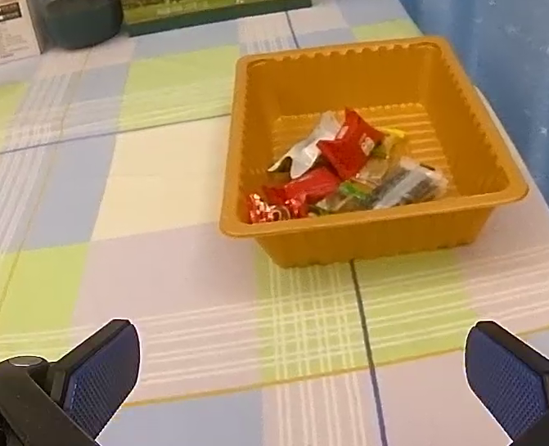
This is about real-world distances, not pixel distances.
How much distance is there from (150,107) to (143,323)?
0.318m

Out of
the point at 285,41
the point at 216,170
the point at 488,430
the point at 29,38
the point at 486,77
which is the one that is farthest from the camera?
the point at 486,77

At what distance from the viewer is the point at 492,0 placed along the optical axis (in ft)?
3.206

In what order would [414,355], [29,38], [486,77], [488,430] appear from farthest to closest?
1. [486,77]
2. [29,38]
3. [414,355]
4. [488,430]

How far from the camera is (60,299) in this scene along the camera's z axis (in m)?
0.475

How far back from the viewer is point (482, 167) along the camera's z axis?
464mm

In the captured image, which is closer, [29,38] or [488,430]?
[488,430]

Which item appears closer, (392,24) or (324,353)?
(324,353)

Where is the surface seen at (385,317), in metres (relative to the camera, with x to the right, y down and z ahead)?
(0.077, 0.067, 0.421)

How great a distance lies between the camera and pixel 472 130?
1.606 ft

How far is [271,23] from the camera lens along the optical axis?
825 millimetres

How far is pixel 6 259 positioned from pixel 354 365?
12.81 inches

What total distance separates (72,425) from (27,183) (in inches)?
22.80

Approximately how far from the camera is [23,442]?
72 mm

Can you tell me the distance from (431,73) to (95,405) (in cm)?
55.7

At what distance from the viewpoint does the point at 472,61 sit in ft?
3.500

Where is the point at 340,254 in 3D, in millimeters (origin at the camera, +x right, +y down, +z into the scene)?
(49, 23, 457)

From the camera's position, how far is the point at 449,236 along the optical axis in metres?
0.444

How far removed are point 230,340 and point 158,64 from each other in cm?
45.8

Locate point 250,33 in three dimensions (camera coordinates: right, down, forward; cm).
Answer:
(-3.3, -25.6, 80.7)

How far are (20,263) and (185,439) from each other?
9.48 inches

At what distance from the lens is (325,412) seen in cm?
37.3

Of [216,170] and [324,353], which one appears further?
[216,170]
